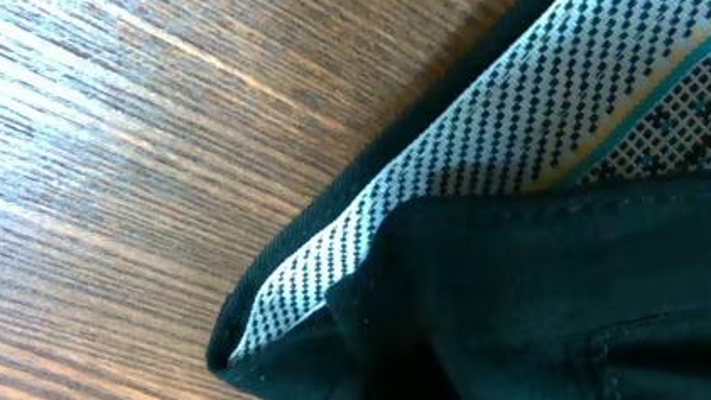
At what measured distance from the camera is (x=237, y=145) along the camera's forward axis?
81 millimetres

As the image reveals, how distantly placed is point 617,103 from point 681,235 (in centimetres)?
2.9

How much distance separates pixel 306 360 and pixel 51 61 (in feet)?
0.212

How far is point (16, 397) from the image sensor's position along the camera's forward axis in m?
0.109

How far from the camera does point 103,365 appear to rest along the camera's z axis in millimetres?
105

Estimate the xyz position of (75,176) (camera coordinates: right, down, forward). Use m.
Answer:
(-0.041, -0.004, 0.083)

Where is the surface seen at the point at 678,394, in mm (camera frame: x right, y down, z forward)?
(68, 41, 111)

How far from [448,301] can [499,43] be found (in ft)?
0.153

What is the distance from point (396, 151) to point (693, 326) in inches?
2.81

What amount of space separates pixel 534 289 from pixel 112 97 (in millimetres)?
74

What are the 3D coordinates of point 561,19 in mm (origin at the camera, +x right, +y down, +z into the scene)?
(28, -25, 72)

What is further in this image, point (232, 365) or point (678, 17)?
point (232, 365)

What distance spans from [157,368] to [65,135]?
0.160 feet

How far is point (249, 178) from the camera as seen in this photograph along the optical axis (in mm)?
84

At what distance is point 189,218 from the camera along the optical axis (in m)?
0.087

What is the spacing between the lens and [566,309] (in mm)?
100

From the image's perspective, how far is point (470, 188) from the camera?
0.087 meters

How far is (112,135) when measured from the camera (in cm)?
7.9

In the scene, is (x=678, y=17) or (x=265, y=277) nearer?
(x=678, y=17)

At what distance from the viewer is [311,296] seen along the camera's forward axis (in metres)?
0.097

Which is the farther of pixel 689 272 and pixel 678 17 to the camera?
pixel 689 272
